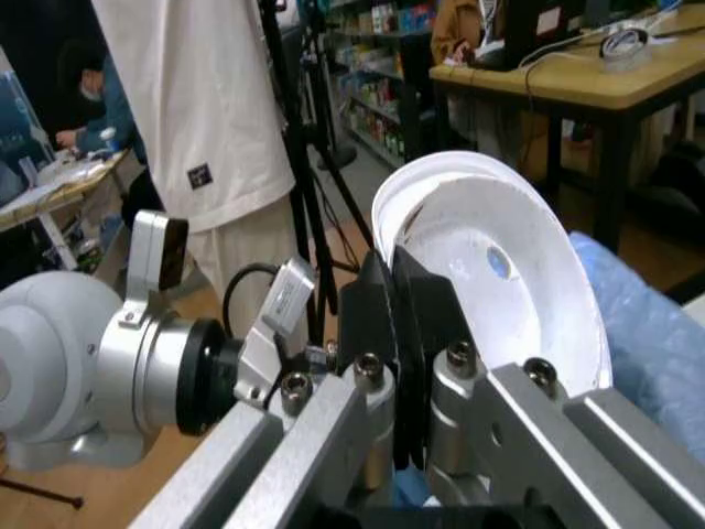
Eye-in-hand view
1. Could you work out the distance between the surface at (x=344, y=117) and the surface at (x=162, y=160)?
I get 3.55 meters.
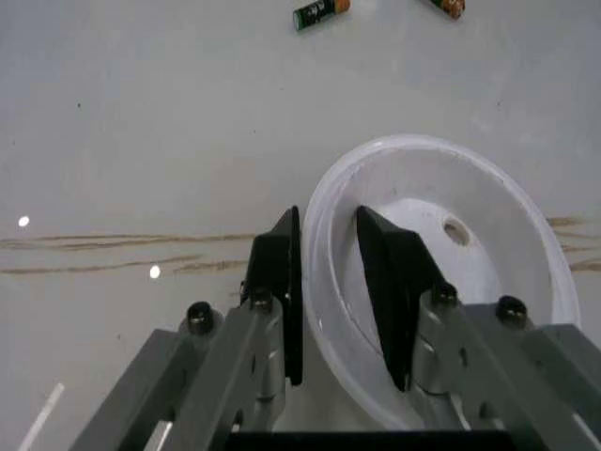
2. Could you work out the distance between the surface at (x=482, y=405) and the surface at (x=95, y=162)?
I get 0.19 meters.
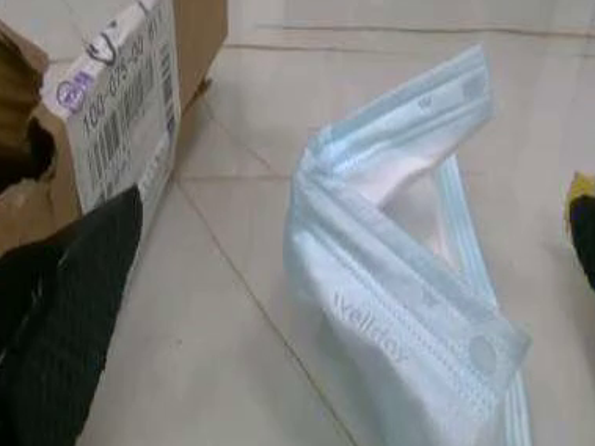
3. Could you work out the distance between the surface at (x=27, y=178) and the surface at (x=391, y=165)?
I get 0.12 meters.
